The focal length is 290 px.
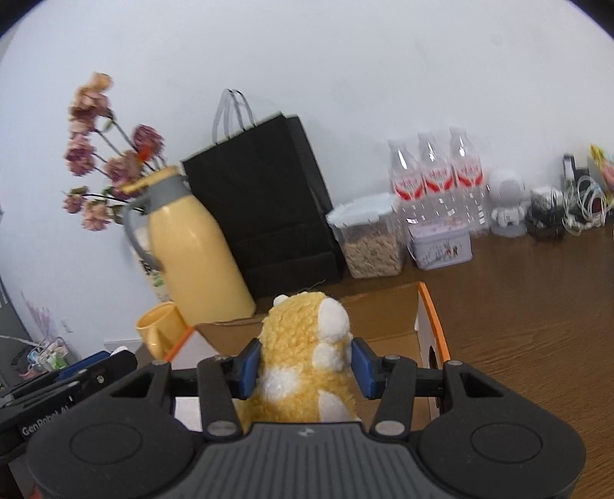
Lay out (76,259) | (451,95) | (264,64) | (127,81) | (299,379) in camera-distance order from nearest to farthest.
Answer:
(299,379)
(451,95)
(264,64)
(127,81)
(76,259)

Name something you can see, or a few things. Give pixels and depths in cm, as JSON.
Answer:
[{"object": "brown table", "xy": [537, 307], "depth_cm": 27.9}]

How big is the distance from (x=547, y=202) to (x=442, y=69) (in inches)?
13.11

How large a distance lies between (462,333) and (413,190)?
298mm

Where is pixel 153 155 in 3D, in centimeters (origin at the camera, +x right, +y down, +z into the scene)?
(-26.9, -21.2, 41.2)

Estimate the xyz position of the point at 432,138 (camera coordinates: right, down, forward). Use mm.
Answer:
(238, -265, 463)

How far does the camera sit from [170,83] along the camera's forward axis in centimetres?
52.6

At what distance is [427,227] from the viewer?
0.470 meters

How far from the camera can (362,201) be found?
52.7 cm

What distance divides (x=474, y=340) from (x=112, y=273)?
1.092m

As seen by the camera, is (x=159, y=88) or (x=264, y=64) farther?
(x=159, y=88)

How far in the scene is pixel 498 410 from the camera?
2.14 inches

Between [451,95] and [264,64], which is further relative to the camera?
[264,64]

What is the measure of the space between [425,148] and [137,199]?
52.3cm

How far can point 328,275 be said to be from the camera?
0.541 m

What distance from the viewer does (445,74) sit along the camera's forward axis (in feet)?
1.343

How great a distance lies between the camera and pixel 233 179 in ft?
1.684

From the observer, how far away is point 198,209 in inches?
17.95
